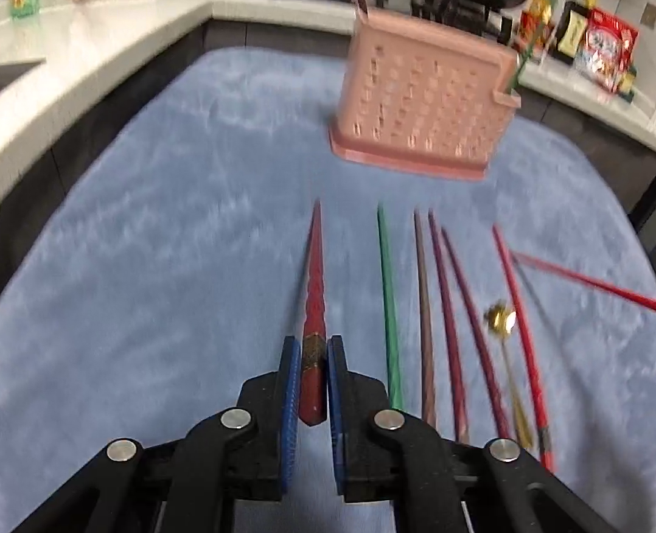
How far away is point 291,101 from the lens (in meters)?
0.431

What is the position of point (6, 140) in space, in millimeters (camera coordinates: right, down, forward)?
(-279, -106, 221)

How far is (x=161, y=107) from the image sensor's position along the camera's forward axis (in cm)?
38.2

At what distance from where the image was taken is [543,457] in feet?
0.669

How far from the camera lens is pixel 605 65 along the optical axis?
0.796 metres

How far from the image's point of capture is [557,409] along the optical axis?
0.763 ft

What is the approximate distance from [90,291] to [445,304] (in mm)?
258

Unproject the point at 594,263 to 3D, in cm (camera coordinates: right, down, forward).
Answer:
(30.9, 0.0, 35.3)

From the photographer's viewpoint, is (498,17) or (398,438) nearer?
(398,438)

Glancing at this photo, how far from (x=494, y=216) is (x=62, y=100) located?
46.3 centimetres

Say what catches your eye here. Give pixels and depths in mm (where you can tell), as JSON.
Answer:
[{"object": "pink perforated utensil holder", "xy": [425, 110], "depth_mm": 332}, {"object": "green chopstick", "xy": [389, 317], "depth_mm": 257}, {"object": "blue mat", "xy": [166, 280], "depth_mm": 242}, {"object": "dark red chopstick", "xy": [313, 292]}, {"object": "gold flower spoon", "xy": [502, 320], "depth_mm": 265}]

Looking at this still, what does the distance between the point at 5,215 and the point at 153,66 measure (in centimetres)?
34.6

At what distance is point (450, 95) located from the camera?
31.6 centimetres

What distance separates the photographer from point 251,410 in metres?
0.079

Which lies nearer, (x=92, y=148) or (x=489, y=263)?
(x=489, y=263)

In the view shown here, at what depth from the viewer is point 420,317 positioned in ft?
0.864

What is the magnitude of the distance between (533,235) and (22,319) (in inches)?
18.37

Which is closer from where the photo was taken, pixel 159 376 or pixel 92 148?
pixel 159 376
